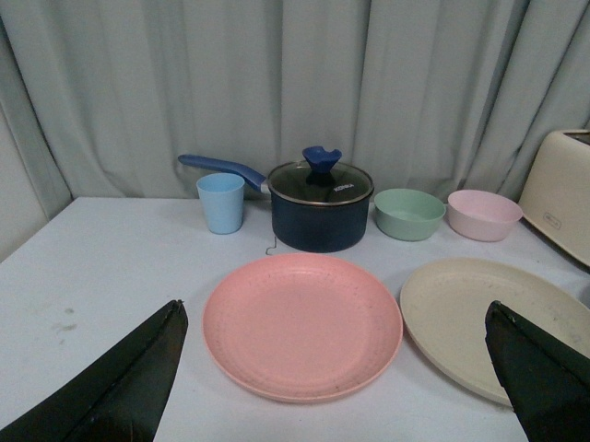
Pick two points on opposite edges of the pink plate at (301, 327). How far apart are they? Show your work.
True span ≈ 22.2 cm
Opposite edges: (203, 327), (402, 327)
Span in the image = 402 − 203 = 199 px
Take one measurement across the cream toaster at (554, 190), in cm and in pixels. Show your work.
True span ≈ 18.2 cm
Opposite edges: (554, 132), (554, 242)
Span in the image = 242 − 132 = 110 px
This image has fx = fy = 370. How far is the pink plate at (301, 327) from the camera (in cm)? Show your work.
Distance from the camera = focal length × true span / span in the image = 370 × 22.2 / 199 = 41.3 cm
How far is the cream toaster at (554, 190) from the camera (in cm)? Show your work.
Distance from the camera = focal length × true span / span in the image = 370 × 18.2 / 110 = 61.2 cm
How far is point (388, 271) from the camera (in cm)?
54.5
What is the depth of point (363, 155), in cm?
64.4
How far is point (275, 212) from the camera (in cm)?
58.3
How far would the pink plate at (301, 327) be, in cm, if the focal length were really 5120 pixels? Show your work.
Distance from the camera = focal length × true span / span in the image = 5120 × 22.2 / 199 = 571.2 cm
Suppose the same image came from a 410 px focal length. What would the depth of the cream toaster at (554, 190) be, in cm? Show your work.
Distance from the camera = focal length × true span / span in the image = 410 × 18.2 / 110 = 67.8 cm
